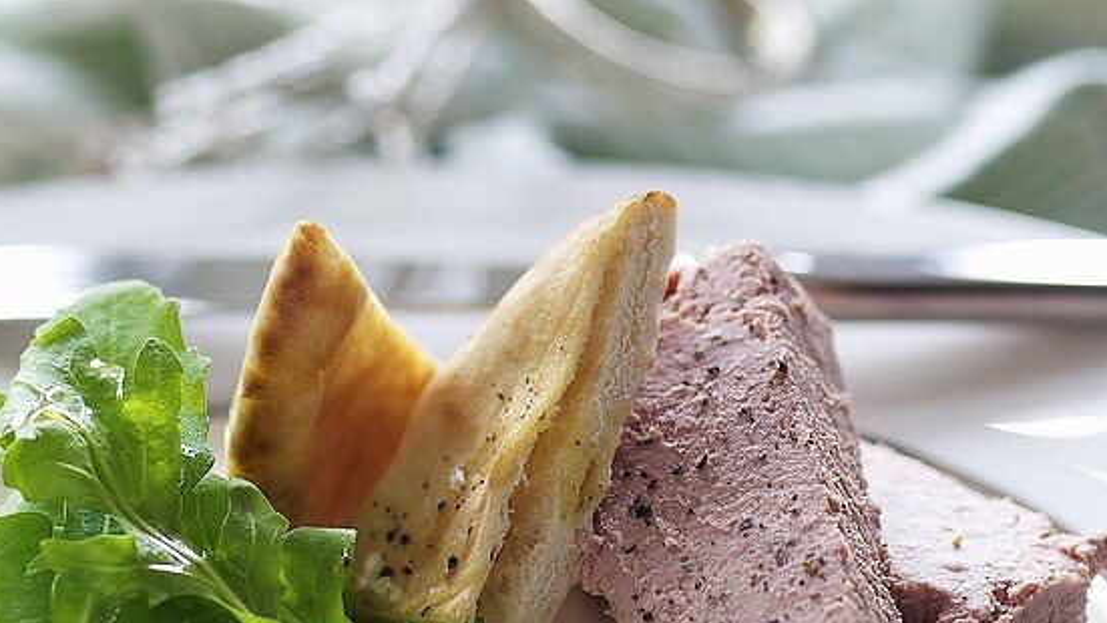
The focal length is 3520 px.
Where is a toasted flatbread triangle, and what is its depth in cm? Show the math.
Location: (519, 439)
Endpoints: (426, 621), (651, 191)
Apparent size = √((651 − 426)² + (621 − 191)²) = 485 px
True size ≈ 5.8 cm
Distance from the camera = focal length × true size / apparent size = 3520 × 5.8 / 485 = 42.1 cm
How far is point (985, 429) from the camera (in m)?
0.489
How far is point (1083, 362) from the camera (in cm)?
50.5
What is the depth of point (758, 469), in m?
0.419
